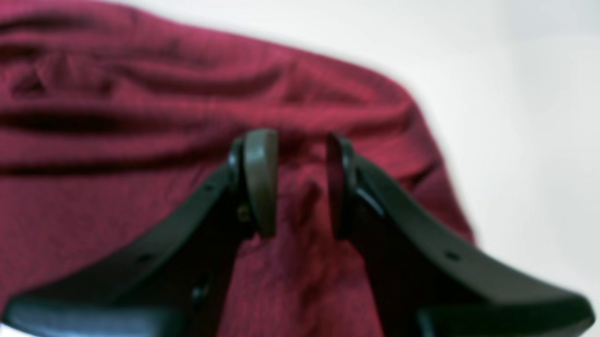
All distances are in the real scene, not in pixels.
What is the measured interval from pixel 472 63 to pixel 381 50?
0.062 m

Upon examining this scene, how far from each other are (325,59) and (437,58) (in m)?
0.076

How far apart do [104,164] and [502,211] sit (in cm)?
23.0

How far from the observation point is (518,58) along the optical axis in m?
0.172

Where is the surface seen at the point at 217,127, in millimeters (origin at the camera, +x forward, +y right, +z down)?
(145, -47, -23)

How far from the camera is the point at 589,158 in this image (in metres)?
0.160

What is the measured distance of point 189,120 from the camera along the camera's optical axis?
5.75 inches

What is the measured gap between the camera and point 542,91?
16.8 cm

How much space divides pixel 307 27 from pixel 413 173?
119 millimetres

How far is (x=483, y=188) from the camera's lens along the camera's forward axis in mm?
155

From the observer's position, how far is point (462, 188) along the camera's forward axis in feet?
0.507

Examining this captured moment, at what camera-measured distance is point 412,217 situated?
0.225 feet

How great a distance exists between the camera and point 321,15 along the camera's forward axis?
17.6 centimetres

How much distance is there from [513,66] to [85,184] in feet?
0.899

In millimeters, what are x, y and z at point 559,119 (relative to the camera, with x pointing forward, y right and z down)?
(165, 169, -32)

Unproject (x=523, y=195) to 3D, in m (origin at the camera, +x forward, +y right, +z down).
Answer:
(0.154, 0.135, 0.016)

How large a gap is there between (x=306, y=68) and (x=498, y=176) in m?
0.136

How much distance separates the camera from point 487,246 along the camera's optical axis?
0.487ft
